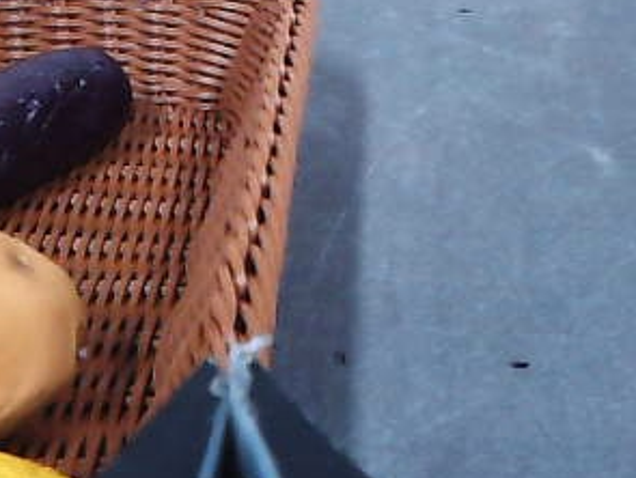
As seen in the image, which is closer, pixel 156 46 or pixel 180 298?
pixel 180 298

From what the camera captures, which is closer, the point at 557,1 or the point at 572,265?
the point at 572,265

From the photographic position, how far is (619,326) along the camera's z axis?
1.020ft

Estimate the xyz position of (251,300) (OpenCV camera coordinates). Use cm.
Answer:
(-1.5, 1.4, 22.2)

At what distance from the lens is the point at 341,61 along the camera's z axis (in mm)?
437

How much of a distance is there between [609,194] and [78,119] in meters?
0.192

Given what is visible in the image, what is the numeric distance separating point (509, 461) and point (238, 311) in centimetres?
9.6

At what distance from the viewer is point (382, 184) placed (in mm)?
365

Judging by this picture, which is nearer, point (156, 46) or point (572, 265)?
point (572, 265)

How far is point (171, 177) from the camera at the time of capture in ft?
1.143

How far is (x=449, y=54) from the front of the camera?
17.45 inches

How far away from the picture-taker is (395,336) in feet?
0.996

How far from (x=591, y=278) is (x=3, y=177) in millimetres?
194

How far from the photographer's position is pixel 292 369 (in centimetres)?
29.1

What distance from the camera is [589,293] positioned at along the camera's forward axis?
1.054ft

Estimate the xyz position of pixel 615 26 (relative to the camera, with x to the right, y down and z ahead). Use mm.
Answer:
(138, -100, 463)

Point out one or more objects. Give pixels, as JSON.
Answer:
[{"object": "brown wicker basket", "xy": [225, 110]}]
